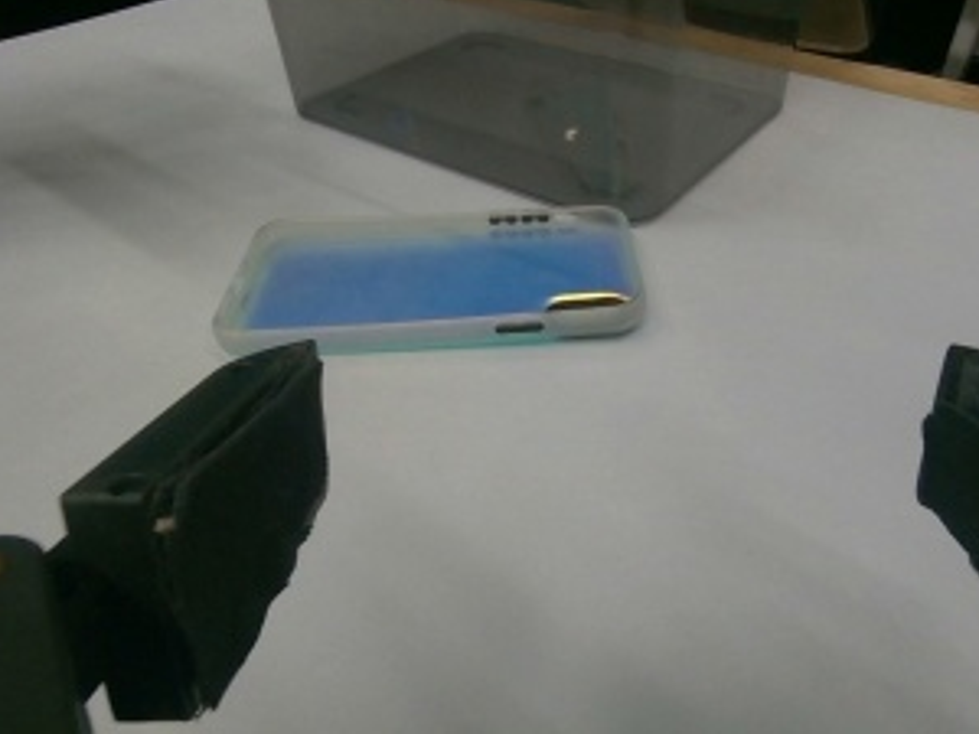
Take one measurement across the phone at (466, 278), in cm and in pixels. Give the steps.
Physical span ≈ 15.4 cm
Endpoints: (228, 290), (638, 271)
Apparent span = √((638 − 228)² + (290 − 271)²) = 410 px
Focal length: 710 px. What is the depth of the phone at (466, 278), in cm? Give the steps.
Depth = focal length × physical span / apparent span = 710 × 15.4 / 410 = 26.7 cm
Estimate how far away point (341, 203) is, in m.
0.31
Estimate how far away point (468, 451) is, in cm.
20.6
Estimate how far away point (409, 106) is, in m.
0.33
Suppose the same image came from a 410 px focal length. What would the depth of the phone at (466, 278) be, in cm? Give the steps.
Depth = focal length × physical span / apparent span = 410 × 15.4 / 410 = 15.4 cm
